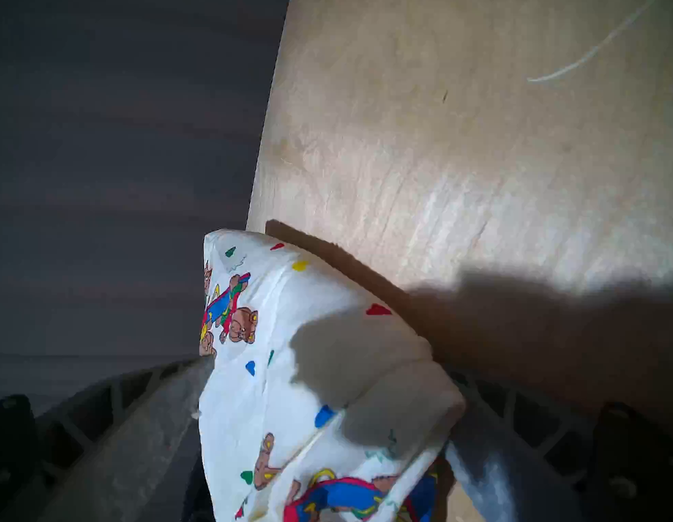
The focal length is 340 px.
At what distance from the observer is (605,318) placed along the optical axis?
7.0 centimetres

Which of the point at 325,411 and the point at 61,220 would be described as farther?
the point at 61,220

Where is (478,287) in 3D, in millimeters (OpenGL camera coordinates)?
(44, -8, -102)

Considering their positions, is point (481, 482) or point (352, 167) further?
point (352, 167)

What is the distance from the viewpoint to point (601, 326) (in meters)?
0.07

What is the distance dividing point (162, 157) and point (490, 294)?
819mm

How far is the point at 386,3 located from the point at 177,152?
0.73 metres

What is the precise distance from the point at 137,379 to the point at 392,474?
0.07 m

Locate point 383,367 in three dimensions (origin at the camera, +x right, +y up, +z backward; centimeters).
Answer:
(1.4, -3.0, -9.3)

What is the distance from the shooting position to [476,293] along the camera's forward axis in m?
0.10

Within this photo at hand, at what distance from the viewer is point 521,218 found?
91 millimetres

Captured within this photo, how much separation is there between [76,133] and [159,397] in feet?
2.69

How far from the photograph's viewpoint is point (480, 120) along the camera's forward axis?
0.10 metres

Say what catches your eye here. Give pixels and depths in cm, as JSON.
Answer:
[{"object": "cream pants", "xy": [308, 404], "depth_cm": 10.2}]

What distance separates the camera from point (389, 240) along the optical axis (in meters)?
0.14

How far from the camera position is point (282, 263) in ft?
0.51

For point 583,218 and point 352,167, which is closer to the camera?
point 583,218

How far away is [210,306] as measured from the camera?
0.21 meters
